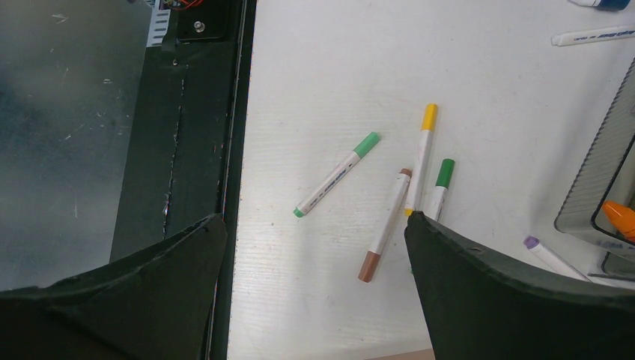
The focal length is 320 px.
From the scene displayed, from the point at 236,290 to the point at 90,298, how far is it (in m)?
0.309

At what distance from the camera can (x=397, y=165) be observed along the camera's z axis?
1.142 ft

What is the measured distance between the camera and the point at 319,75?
1.251ft

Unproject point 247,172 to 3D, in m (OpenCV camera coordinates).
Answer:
(-0.081, -0.011, 0.374)

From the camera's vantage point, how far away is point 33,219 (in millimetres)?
410

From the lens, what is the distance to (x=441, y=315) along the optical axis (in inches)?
4.24

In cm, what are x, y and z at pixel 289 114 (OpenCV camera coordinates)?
(-3.3, -8.0, 37.8)

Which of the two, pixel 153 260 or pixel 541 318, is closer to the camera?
pixel 541 318

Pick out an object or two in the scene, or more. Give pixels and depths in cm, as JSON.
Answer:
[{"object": "green marker", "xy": [336, 174], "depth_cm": 35.0}]

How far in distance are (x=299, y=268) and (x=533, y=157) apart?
0.268 m

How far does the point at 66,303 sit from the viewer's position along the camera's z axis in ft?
0.181

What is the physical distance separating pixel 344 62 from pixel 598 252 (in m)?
0.322

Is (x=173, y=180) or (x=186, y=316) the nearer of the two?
(x=186, y=316)

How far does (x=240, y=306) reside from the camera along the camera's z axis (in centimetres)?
34.7

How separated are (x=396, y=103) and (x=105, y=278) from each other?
1.098 ft

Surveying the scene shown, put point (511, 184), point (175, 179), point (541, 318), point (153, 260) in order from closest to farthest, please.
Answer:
point (541, 318) < point (153, 260) < point (511, 184) < point (175, 179)

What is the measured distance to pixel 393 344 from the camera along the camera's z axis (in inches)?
12.48

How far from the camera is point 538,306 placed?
0.198ft
